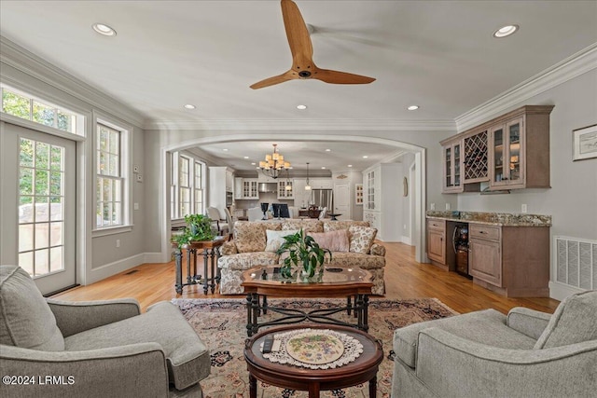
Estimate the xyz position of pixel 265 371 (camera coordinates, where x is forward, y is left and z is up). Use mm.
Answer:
(1314, 136, -711)

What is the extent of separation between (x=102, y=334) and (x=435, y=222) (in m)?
5.24

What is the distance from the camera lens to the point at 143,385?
1.19 meters

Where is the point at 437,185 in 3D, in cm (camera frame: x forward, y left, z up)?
(597, -261, 26)

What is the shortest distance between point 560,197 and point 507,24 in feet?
7.01

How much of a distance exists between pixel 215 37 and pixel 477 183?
4.34 metres

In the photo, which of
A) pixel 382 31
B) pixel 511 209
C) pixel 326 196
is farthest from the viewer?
pixel 326 196

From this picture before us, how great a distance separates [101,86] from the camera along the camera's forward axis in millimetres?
4281

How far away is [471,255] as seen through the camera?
453 centimetres

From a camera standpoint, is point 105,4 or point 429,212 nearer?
point 105,4

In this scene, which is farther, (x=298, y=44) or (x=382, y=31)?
(x=382, y=31)

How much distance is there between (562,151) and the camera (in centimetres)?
369

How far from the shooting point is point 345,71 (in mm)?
3756

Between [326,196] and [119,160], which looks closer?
[119,160]

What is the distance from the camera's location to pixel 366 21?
2.73 meters

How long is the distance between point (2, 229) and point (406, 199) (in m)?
8.46

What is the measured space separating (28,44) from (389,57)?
11.9 ft

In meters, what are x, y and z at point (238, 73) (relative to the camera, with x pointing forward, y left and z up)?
(3.79, 0.71, 1.49)

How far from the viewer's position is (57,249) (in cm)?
404

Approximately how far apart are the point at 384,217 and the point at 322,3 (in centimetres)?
761

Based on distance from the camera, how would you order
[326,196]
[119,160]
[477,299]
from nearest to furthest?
[477,299] → [119,160] → [326,196]

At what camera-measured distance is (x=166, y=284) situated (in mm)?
4375

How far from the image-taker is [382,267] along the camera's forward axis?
3873 millimetres
